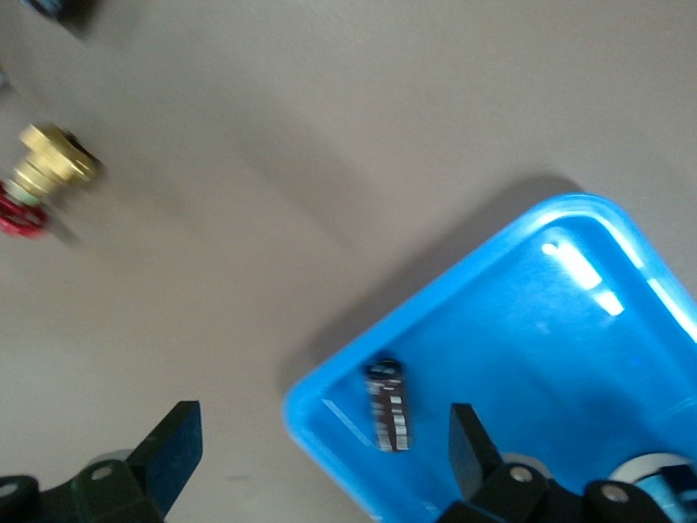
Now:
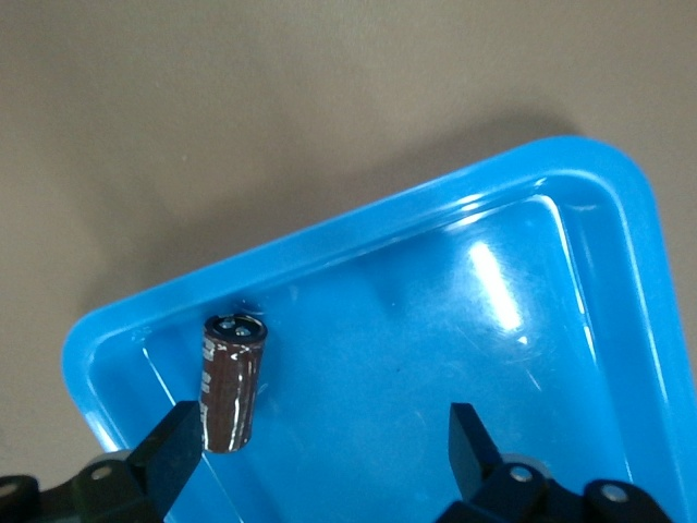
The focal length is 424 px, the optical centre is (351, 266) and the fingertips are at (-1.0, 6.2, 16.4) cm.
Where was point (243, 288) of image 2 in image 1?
[381, 344]
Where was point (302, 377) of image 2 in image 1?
[436, 388]
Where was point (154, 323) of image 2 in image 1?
[331, 381]
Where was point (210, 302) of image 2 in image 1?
[362, 359]
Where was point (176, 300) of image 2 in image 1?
[342, 363]
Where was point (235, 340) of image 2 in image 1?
[388, 377]
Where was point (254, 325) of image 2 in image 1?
[395, 364]
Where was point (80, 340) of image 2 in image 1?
[290, 403]
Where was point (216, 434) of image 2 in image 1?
[394, 440]
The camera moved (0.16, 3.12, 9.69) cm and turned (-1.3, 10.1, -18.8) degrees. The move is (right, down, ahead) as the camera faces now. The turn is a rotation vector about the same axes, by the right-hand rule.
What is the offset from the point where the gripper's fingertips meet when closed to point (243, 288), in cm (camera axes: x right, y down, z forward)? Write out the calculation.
Same point in image 1: (381, 344)
Lens distortion: small
Without the rotation = (381, 344) rotated by (1.3, -10.1, 18.8) degrees = (282, 328)
Parallax in y = 328 - 288 = 40 px
Pixels from centre = 328 - 266 = 62 px
Depth = (focal length * move down - pixels from centre * move ahead) / parallax = (424 * 3.12 - 62 * 9.69) / 40 = (1322.88 - 600.78) / 40 = 722.1 / 40 = 18.1 cm
Right of the camera = (x - centre x) * depth / focal length = (243 - 351) * 18.1 / 424 = -4.6 cm
Down from the camera = (y - centre y) * depth / focal length = (288 - 266) * 18.1 / 424 = 0.9 cm
Offset = (right, down, depth) - fingertips = (-4.6, 0.9, 18.1) - (-1.0, 6.2, 16.4) = (-3.6, -5.3, 1.7) cm
If I closed now, would that point be between the fingertips? no
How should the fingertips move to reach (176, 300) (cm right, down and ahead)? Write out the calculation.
Same point in image 1: (342, 363)
Lens distortion: small
Without the rotation = (342, 363) rotated by (1.3, -10.1, 18.8) degrees = (238, 335)
Parallax in x = 238 - 176 = 62 px
Pixels from centre = 238 - 351 = -113 px
Depth = (focal length * move right - pixels from centre * move ahead) / parallax = (424 * 0.16 - (-113) * 9.69) / 62 = (67.84 - (-1094.97)) / 62 = 1162.81 / 62 = 18.8 cm
Right of the camera = (x - centre x) * depth / focal length = (176 - 351) * 18.8 / 424 = -7.8 cm
Down from the camera = (y - centre y) * depth / focal length = (300 - 266) * 18.8 / 424 = 1.5 cm
Offset = (right, down, depth) - fingertips = (-7.8, 1.5, 18.8) - (-1.0, 6.2, 16.4) = (-6.8, -4.7, 2.4) cm
If I closed now, would that point be between the fingertips? no
